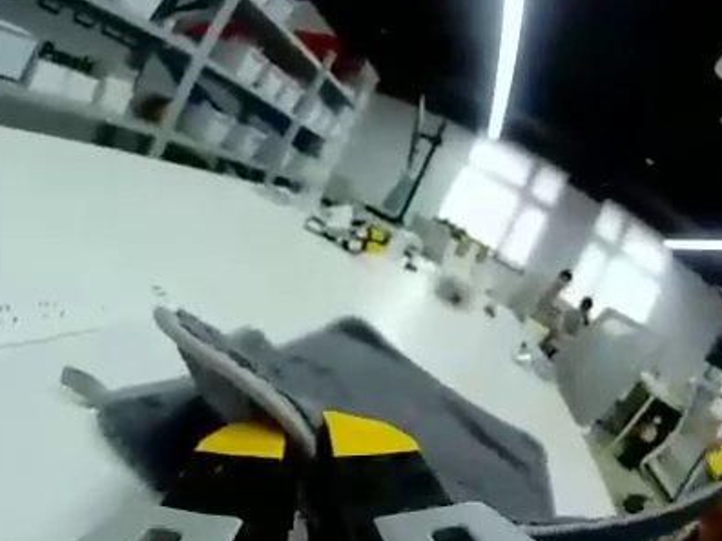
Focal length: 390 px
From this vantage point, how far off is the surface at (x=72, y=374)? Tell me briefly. The estimated depth of the surface at (x=72, y=374) from the camera is 0.172 m.
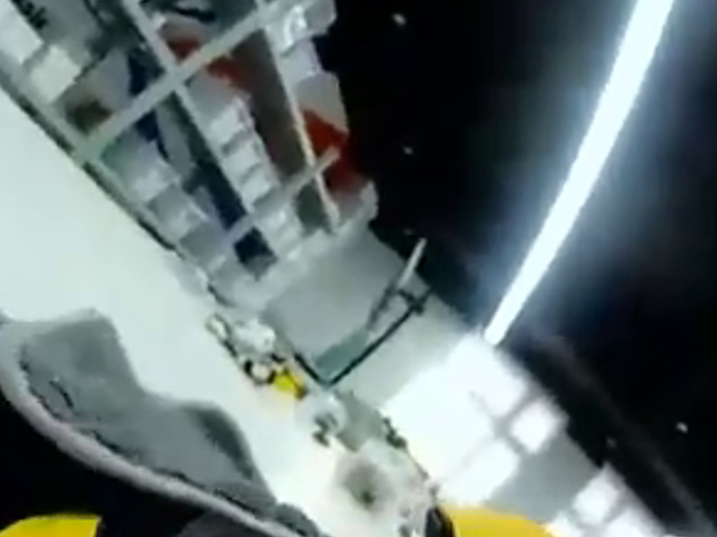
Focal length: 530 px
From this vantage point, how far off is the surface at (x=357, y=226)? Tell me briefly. The estimated depth of the surface at (x=357, y=226) from the camera is 5.470 m.
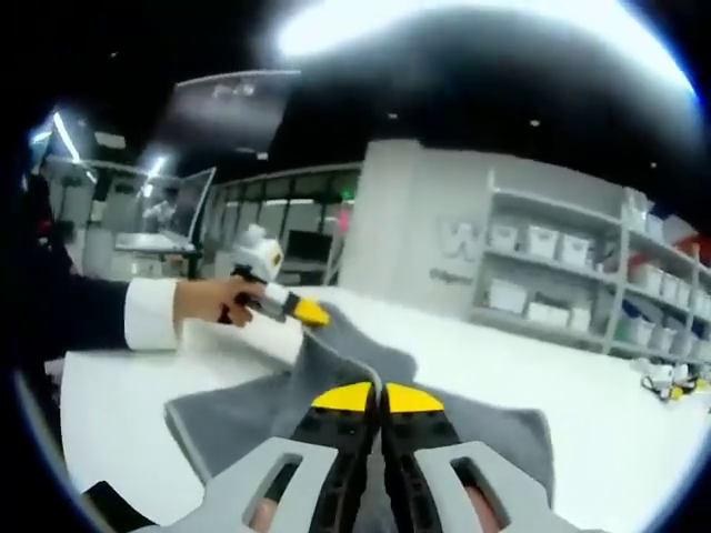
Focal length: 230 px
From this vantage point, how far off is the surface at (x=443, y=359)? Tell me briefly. The estimated depth of the surface at (x=443, y=359) from the camera is 0.496 m.
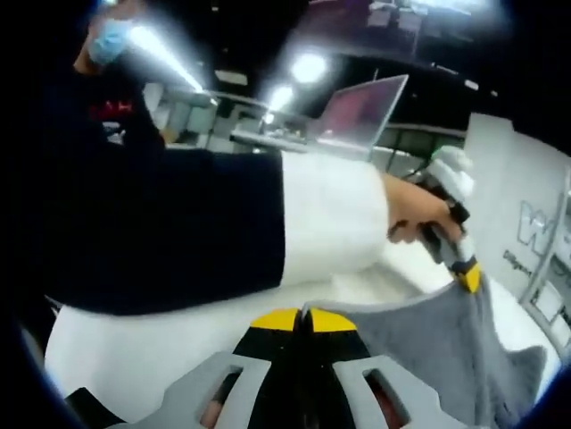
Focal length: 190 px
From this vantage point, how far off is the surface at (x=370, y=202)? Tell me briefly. The estimated depth of the surface at (x=370, y=202) from the camera is 0.132 m.
